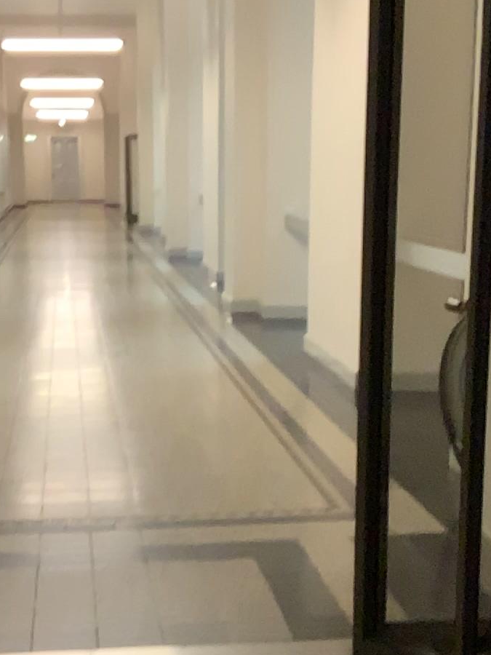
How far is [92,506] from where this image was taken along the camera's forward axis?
4.85m

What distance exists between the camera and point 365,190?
320 cm

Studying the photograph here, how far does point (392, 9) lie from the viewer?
3.09m

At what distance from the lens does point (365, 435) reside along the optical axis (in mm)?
3282

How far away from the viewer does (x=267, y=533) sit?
15.0 feet

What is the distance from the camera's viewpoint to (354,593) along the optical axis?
3.35 metres
